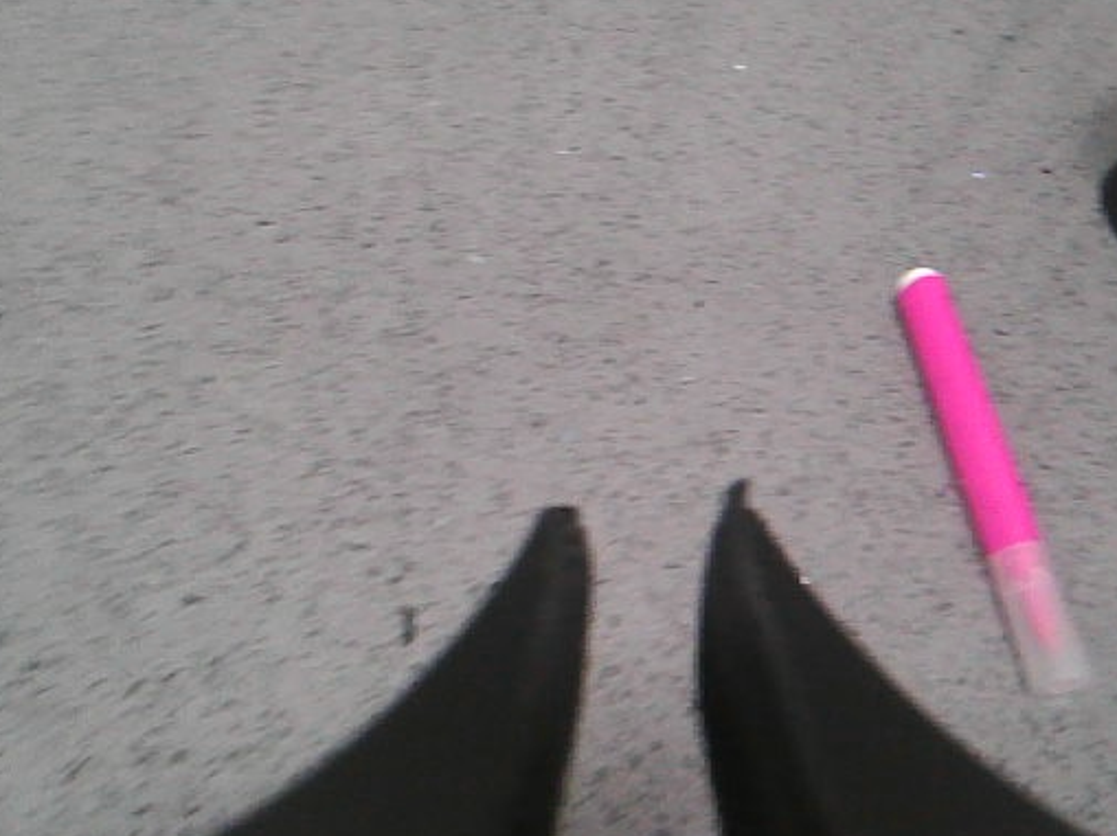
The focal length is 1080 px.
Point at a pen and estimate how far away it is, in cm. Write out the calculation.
Pixel: (971, 428)
Endpoints: (917, 268), (1063, 691)
Span in pixels = √((1063 − 917)² + (691 − 268)²) = 447 px
Actual span ≈ 12.9 cm
Depth = focal length × actual span / span in pixels = 1080 × 12.9 / 447 = 31.2 cm
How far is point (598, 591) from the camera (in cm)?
26.3
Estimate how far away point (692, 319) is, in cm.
32.7
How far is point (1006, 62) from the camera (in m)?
0.454
